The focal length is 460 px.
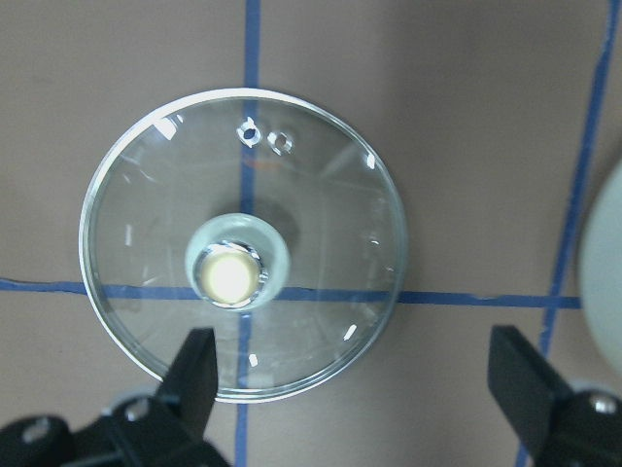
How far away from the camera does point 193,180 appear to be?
328mm

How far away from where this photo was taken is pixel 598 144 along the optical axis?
1.062ft

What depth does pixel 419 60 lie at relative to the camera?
31.0 centimetres

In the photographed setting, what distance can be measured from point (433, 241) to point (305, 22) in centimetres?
17.9

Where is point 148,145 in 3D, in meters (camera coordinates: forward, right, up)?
(0.322, -0.121, 0.061)

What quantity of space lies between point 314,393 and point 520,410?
10.61 inches

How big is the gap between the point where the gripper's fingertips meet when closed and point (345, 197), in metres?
0.185

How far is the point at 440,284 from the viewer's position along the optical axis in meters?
0.349

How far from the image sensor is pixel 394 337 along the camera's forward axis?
0.359 metres

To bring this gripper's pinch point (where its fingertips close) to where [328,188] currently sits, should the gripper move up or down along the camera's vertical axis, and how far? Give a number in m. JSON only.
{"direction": "up", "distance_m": 0.070}

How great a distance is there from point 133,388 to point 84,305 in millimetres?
79

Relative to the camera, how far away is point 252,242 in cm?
29.6

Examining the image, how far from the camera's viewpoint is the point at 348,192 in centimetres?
33.1

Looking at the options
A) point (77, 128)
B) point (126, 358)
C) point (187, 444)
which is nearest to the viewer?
point (187, 444)

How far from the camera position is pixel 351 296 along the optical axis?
35.1 cm

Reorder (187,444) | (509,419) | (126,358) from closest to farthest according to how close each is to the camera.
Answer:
(187,444) < (509,419) < (126,358)

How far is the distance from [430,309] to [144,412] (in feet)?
0.934

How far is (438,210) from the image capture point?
0.335 m

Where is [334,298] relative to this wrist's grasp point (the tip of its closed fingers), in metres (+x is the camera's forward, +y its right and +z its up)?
(0.192, 0.001, -0.012)

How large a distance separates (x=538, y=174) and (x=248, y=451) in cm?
32.0

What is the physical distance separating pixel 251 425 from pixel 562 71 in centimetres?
35.8

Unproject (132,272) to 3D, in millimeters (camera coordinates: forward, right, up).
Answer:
(344, -141, -31)

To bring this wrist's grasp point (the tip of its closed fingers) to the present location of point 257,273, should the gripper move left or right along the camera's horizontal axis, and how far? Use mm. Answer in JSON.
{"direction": "left", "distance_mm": 50}

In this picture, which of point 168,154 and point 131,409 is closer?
point 131,409

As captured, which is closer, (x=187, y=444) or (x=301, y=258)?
(x=187, y=444)

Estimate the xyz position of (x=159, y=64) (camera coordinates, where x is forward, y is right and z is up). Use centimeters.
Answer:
(30.9, -10.8, 11.4)
